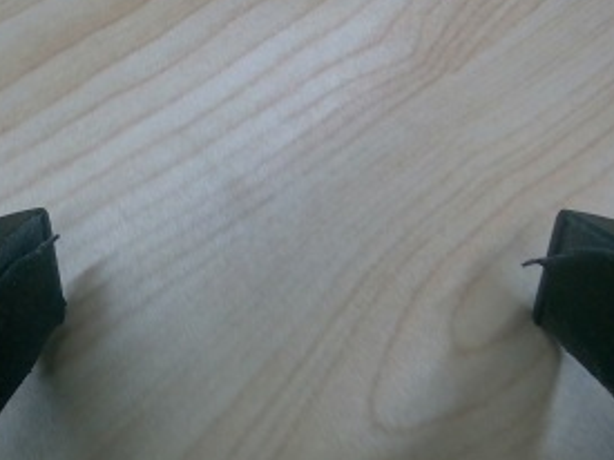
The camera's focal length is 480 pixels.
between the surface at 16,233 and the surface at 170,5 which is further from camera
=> Of the pair the surface at 16,233 and the surface at 170,5, the one farther out is the surface at 170,5.
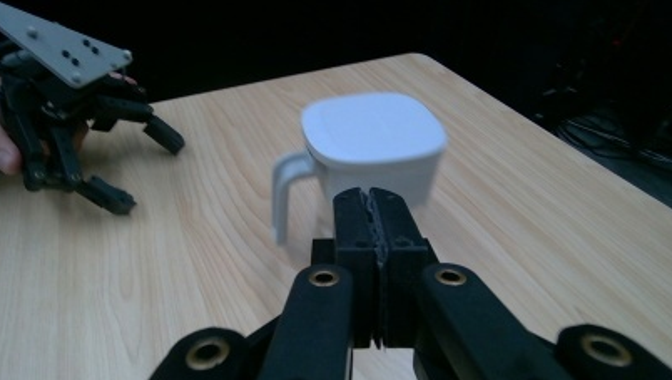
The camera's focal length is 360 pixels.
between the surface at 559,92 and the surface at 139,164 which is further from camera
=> Of the pair the surface at 559,92 and the surface at 139,164, the one farther out is the surface at 559,92.
